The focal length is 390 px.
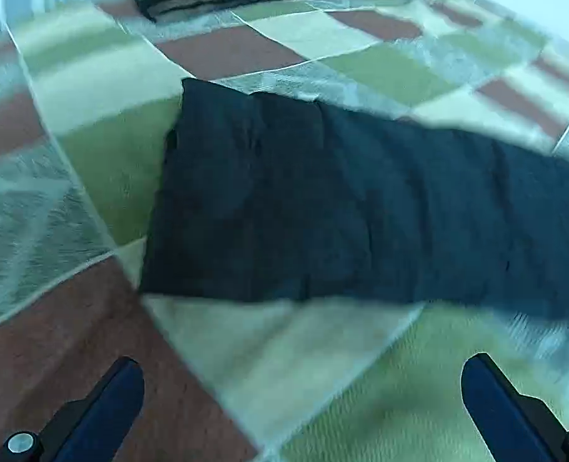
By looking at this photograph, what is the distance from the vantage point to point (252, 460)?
0.099 meters

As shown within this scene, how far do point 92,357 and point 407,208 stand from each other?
134 millimetres

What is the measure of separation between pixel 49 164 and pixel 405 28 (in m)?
0.383

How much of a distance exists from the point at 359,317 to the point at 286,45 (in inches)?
9.87

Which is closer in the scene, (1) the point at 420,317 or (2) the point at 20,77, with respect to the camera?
(1) the point at 420,317

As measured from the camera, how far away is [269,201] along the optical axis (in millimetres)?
151

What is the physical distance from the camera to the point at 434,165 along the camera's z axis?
177 mm

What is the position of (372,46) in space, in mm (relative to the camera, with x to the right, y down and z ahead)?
(80, -173, 326)

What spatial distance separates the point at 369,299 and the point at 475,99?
0.235 metres

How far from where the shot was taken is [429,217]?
15.4 cm

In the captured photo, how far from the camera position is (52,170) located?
0.174m

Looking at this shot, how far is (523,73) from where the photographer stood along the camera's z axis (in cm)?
35.9

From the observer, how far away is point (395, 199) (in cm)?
15.8

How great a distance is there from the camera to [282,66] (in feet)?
0.896

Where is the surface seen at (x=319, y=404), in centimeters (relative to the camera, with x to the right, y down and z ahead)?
(1.1, 5.5, 11.4)

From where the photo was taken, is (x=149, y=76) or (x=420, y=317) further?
(x=149, y=76)

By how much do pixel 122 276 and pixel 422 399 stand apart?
118 mm

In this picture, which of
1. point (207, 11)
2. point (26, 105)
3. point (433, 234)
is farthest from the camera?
point (207, 11)

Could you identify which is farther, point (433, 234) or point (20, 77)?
point (20, 77)

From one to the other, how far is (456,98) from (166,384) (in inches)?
11.28

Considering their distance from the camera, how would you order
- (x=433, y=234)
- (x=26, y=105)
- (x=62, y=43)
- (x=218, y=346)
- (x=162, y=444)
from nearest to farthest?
(x=162, y=444) → (x=218, y=346) → (x=433, y=234) → (x=26, y=105) → (x=62, y=43)

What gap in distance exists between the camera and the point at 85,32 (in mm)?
310

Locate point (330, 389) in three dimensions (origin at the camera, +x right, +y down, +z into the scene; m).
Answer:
(0.015, 0.051, 0.117)
